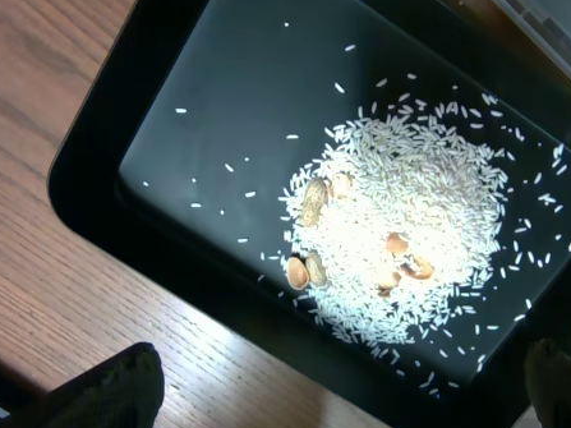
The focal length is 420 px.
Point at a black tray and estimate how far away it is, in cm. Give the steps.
Position in the image: (263, 61)
Endpoints: (263, 347), (464, 25)
Size in pixels = √((464 − 263)² + (347 − 25)²) = 380 px
True size ≈ 18.8 cm
Depth = focal length × true size ÷ size in pixels = 420 × 18.8 ÷ 380 = 20.8 cm
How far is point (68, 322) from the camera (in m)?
0.263
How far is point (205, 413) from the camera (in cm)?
27.3
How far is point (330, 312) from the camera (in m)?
0.251
